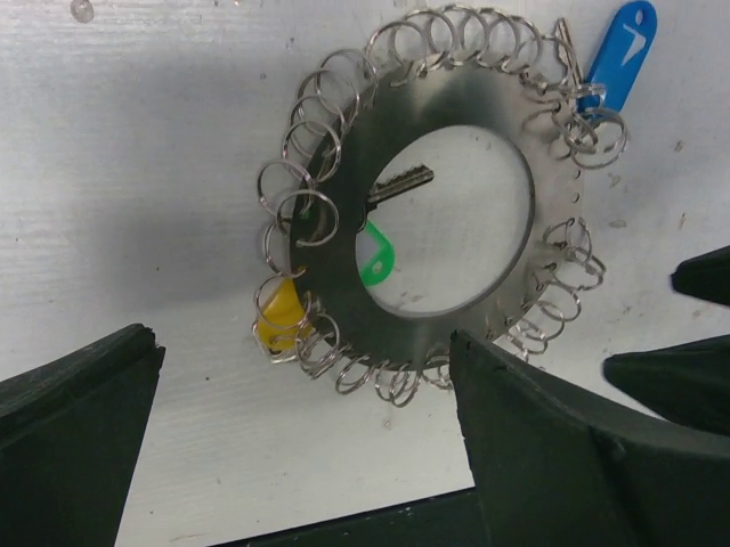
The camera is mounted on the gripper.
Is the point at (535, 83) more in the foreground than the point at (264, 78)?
no

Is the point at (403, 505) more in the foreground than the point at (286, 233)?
no

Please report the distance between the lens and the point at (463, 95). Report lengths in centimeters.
about 20.0 cm

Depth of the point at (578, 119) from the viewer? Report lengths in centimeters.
about 22.3 cm

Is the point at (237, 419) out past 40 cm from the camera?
no

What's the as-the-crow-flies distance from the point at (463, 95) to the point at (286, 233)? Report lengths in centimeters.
about 8.8 cm

